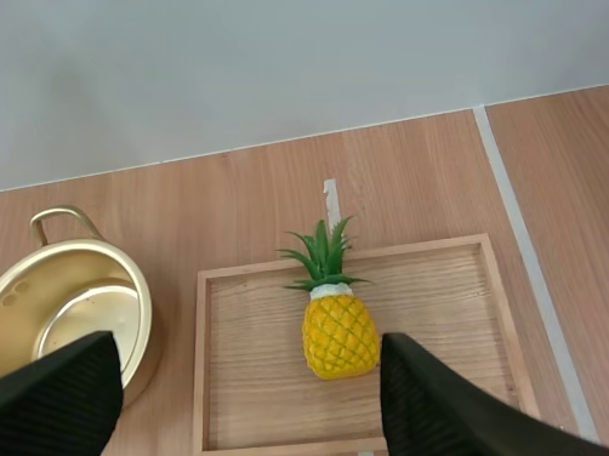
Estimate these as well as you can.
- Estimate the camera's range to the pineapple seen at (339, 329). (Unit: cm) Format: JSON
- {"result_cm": 34.5}
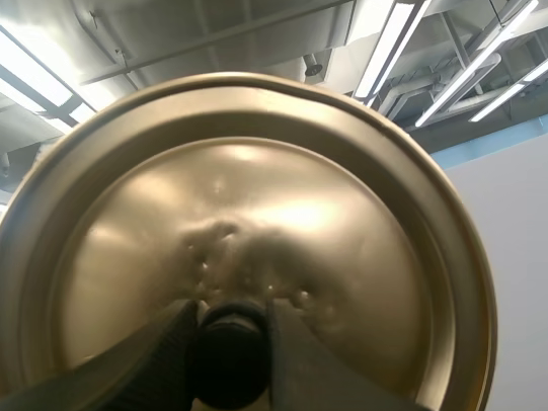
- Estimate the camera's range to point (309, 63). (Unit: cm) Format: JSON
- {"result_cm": 343.5}
